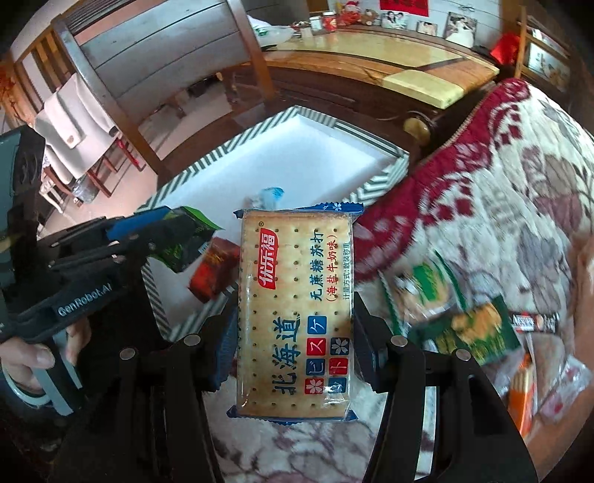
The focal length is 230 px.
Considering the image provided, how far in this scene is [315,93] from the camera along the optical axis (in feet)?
2.238

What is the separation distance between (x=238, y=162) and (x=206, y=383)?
13.13 inches

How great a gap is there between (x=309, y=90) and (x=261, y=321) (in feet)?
2.743

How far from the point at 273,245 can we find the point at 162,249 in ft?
0.264

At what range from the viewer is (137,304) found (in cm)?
18.8

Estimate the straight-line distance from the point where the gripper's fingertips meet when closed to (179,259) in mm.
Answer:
91

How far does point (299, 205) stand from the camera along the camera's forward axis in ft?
0.869

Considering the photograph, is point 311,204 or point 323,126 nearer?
point 311,204

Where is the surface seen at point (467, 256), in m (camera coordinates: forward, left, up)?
(0.197, -0.188, -0.014)

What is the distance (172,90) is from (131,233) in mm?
417

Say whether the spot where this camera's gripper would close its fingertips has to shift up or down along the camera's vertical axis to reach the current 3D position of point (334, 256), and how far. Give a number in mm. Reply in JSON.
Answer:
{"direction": "up", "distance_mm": 30}

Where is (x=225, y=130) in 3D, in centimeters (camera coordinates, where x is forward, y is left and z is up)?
(42.7, 14.5, 23.8)

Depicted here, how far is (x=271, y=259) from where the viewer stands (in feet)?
0.353

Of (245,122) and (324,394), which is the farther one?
(245,122)

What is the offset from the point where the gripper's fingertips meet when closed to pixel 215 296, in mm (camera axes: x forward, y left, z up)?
(73, 75, -13)

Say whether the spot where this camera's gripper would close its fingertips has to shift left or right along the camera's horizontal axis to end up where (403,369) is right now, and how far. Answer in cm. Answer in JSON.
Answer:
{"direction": "right", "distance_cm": 3.4}

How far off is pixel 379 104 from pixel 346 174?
1.347 feet

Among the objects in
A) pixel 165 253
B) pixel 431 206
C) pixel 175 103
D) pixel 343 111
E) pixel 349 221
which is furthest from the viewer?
pixel 175 103

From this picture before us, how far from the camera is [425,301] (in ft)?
0.514

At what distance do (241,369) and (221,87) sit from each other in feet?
8.602

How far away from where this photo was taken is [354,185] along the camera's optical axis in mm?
263

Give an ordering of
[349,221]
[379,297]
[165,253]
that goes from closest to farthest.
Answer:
1. [349,221]
2. [165,253]
3. [379,297]

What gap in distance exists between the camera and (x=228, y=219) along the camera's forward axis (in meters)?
0.280

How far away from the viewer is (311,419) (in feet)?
0.268

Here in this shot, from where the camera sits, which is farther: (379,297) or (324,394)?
(379,297)

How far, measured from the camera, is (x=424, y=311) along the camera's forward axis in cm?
15.4

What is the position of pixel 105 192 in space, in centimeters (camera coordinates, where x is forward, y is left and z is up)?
(126.9, 142.9, 38.5)
